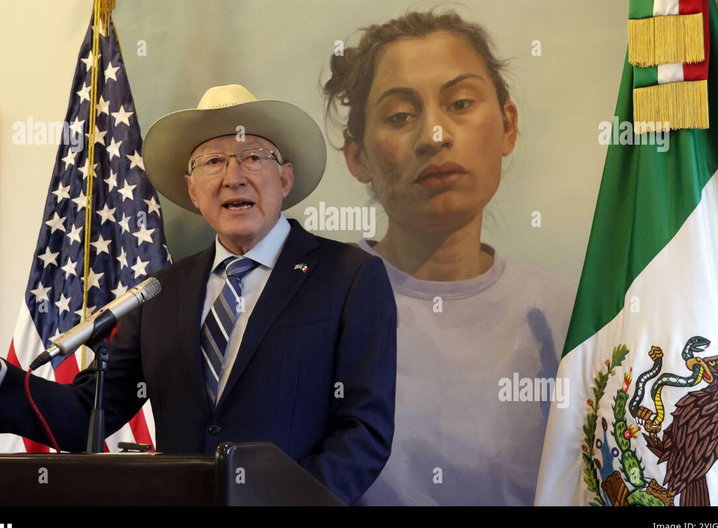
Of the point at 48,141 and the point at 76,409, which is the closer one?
the point at 76,409

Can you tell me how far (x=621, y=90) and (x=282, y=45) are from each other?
1.12m

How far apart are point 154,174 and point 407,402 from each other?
1.06 meters

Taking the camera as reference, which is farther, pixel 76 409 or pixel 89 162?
pixel 89 162

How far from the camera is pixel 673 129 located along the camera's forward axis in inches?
94.3

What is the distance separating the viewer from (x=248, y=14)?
303 cm

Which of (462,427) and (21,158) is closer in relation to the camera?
(462,427)

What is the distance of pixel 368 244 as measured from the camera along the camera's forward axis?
112 inches

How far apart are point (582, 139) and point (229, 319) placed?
1177 mm

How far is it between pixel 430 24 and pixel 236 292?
111 centimetres

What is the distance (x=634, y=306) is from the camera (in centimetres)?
239

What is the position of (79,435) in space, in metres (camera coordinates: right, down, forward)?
(-0.66, 0.40, 2.10)

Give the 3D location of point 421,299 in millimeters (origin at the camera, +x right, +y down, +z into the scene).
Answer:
(193, 109, 2768)

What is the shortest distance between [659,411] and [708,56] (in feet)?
3.07

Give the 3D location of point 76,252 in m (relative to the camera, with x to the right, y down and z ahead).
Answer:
(-0.95, -0.04, 3.01)

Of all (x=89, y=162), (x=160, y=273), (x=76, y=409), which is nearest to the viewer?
(x=76, y=409)

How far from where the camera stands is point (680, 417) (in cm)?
225

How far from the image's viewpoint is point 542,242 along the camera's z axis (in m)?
2.69

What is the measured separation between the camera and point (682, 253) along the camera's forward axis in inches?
92.1

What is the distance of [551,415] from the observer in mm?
2471

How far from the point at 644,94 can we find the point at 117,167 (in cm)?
170

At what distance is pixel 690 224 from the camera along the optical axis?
2350mm

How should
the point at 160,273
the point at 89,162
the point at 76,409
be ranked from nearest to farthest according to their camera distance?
the point at 76,409, the point at 160,273, the point at 89,162
